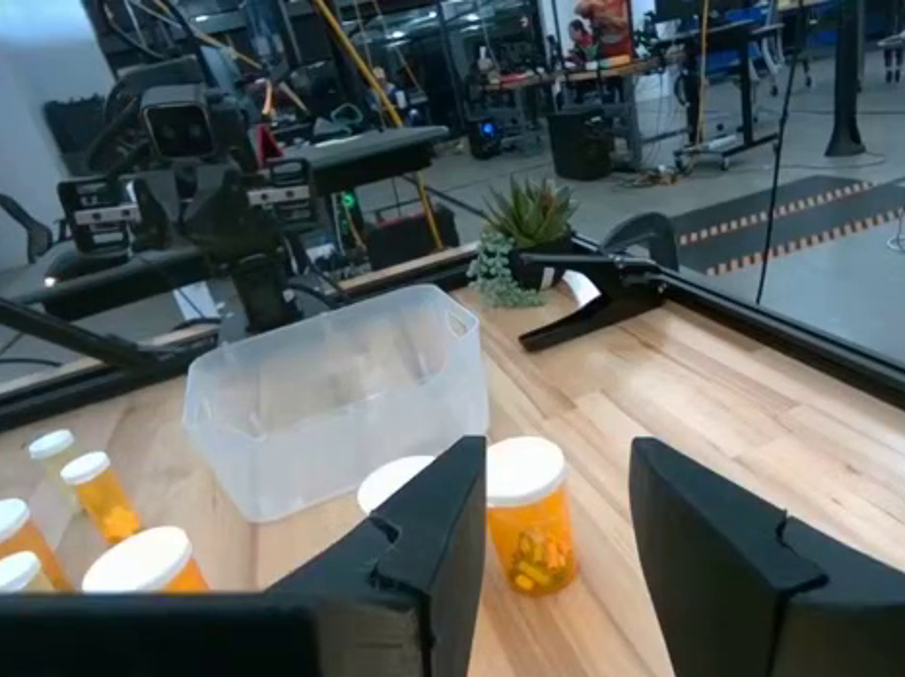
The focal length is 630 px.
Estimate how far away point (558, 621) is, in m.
0.297
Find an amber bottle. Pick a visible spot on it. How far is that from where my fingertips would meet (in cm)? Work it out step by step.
Where the fingertips would meet: at (569, 459), depth ≈ 10.9 cm
Amber bottle: at (525, 509), depth ≈ 28.1 cm
Forward = object depth - fingertip depth = 28.1 - 10.9 = 17.2 cm
Right of the fingertips ≈ -0.3 cm
Down from the fingertips ≈ 5.1 cm
Distance = √(forward² + right² + down²) = √(17.2² + (-0.3)² + 5.1²) = 17.9 cm
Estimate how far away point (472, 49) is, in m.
4.511
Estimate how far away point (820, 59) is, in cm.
452.2
